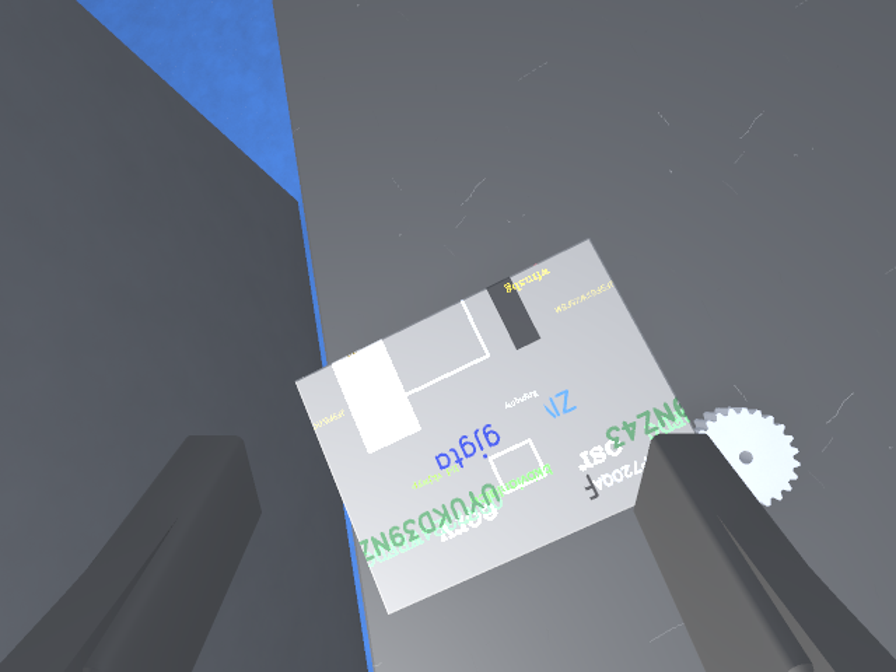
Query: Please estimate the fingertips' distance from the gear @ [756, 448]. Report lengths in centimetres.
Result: ~21.1 cm
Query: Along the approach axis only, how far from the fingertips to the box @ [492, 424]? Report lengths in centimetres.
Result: ~7.9 cm
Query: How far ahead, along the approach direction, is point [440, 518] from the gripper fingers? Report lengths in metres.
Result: ~0.061 m
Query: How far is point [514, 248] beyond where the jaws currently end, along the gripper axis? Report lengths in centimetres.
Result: ~20.3 cm
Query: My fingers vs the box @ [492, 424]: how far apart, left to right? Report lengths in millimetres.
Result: Right by 17 mm
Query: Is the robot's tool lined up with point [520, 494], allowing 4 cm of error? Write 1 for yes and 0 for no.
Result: 0
